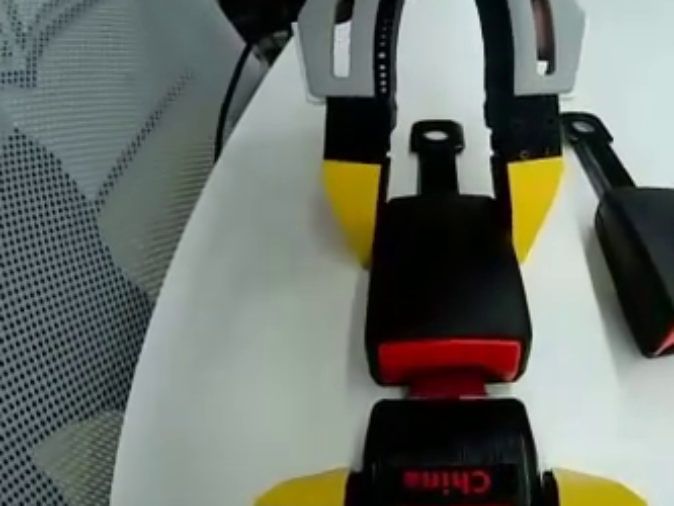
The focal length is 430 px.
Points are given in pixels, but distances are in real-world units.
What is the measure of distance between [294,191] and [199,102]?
112 millimetres

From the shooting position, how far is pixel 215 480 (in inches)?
5.17

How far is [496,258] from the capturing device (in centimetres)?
13.5

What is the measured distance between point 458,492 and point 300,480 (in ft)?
0.134

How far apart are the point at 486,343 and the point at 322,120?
7.41 inches

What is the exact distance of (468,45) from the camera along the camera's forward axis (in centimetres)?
31.1

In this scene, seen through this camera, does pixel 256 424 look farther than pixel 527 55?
Yes

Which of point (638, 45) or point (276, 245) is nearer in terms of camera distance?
point (276, 245)

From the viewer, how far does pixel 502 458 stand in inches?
3.90

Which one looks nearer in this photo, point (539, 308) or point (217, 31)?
point (539, 308)

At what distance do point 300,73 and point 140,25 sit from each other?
131 millimetres

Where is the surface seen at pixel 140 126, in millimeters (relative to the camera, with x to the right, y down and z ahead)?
(-118, -74, 226)

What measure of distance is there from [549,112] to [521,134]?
0.013 m

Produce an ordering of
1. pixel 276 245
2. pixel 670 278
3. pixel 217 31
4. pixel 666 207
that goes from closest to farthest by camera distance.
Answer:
pixel 670 278 < pixel 666 207 < pixel 276 245 < pixel 217 31

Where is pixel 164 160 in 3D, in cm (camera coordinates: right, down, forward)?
(-10.5, -5.5, 23.9)

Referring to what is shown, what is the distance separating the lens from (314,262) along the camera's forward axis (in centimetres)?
18.6

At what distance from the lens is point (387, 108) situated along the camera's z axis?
13.5 cm

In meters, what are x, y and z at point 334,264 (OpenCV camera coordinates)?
(-0.001, 0.005, 0.184)

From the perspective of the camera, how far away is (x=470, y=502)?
0.091 metres

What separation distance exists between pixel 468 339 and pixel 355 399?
0.049 meters

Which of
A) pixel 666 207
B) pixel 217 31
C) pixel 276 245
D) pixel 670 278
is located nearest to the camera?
pixel 670 278

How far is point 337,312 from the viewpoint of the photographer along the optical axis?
168 mm

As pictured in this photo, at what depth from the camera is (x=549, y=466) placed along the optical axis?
0.113 metres
